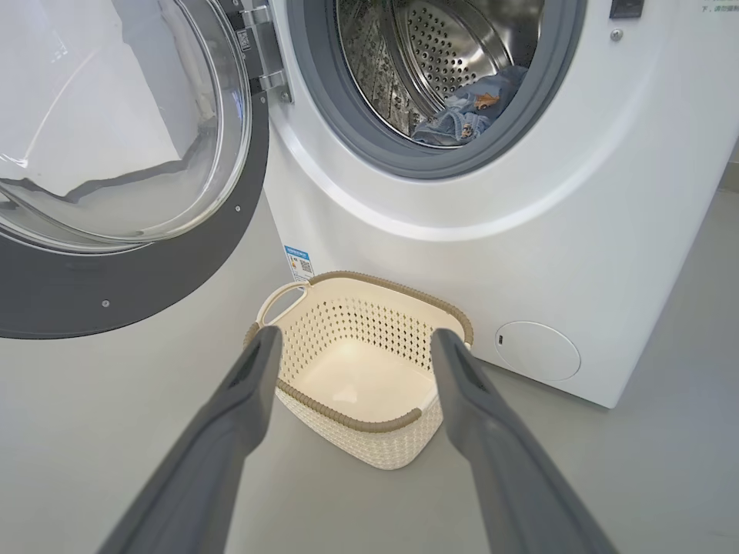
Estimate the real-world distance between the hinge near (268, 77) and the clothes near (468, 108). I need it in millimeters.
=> 245 mm
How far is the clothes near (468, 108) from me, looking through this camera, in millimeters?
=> 457 mm
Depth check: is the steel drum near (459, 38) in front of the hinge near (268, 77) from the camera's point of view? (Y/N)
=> N
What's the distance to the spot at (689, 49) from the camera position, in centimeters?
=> 24.5 cm
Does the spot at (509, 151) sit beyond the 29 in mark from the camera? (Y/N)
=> N
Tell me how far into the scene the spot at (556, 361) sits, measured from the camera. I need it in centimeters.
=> 45.6 cm
